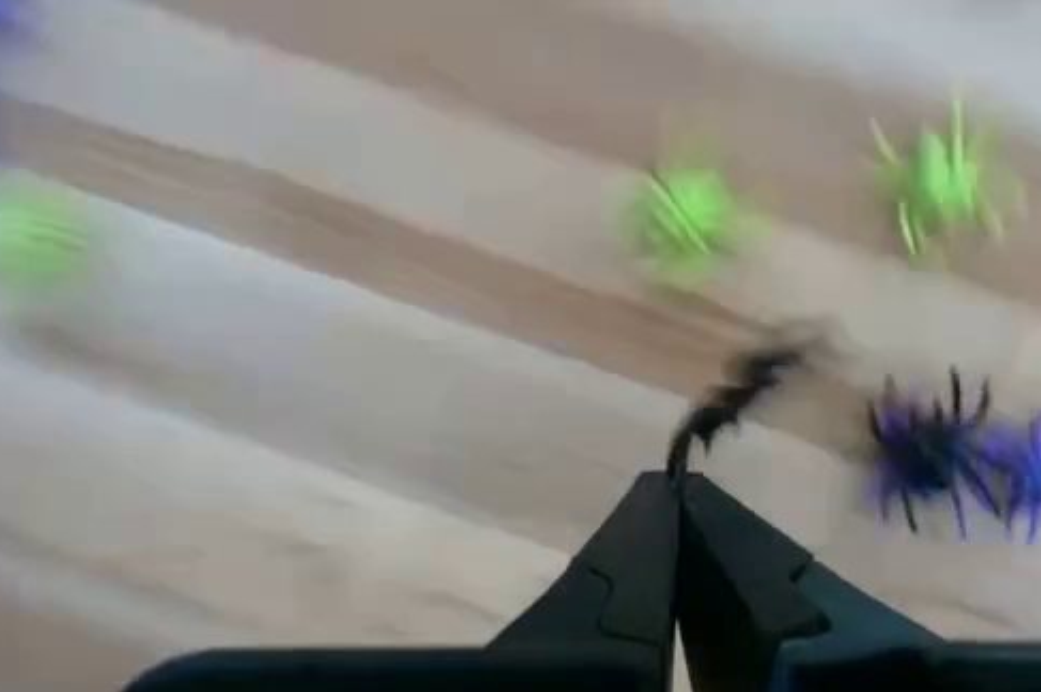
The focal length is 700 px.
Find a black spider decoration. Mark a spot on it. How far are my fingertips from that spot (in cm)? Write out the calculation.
Where the fingertips would meet: pixel (681, 500), depth ≈ 10.9 cm
Black spider decoration: pixel (930, 455), depth ≈ 15.6 cm
Ahead = object depth − fingertip depth = 15.6 − 10.9 = 4.7 cm
Right of the fingertips ≈ 6.1 cm
Down from the fingertips ≈ -0.2 cm
Total distance = √(ahead² + right² + down²) = √(4.7² + 6.1² + (-0.2)²) = 7.7 cm
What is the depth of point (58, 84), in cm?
15.7
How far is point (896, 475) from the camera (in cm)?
15.7
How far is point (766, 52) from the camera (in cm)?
15.0
